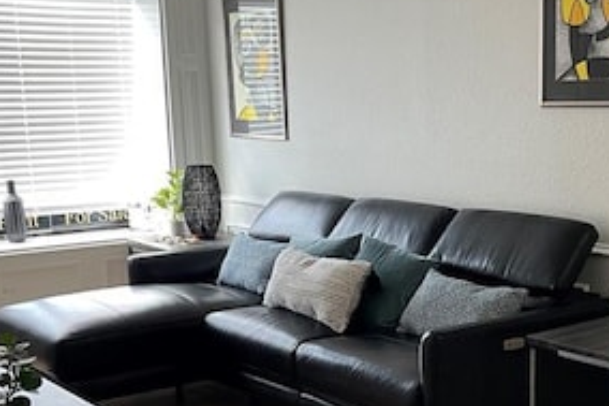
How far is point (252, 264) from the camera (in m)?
4.953
